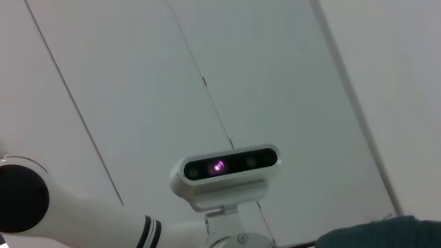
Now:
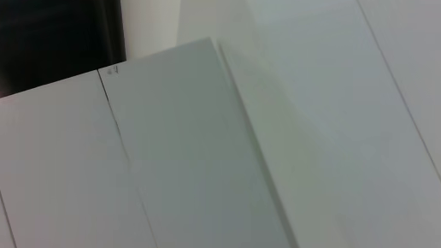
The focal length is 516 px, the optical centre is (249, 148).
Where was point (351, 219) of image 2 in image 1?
[400, 19]
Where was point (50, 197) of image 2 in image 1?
[84, 17]
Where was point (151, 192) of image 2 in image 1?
[185, 8]
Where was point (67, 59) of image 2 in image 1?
out of view
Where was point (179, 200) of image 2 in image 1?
[215, 15]
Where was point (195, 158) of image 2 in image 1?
out of view
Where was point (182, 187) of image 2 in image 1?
[216, 1]
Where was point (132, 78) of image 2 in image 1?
out of view
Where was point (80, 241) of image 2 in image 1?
[120, 62]
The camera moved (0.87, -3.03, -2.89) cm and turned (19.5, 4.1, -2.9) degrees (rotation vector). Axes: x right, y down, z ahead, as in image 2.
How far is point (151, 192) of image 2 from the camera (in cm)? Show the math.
In image 1: (185, 8)
Lens distortion: small
Without the rotation = (185, 8) rotated by (-19.5, -4.1, 2.9) degrees = (152, 183)
Shift in y = 183 - 192 = -9 px, too small to triangulate
Depth ≈ 154.9 cm
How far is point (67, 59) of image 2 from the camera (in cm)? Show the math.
In image 1: out of view, so can't triangulate
Depth ≈ 477.8 cm
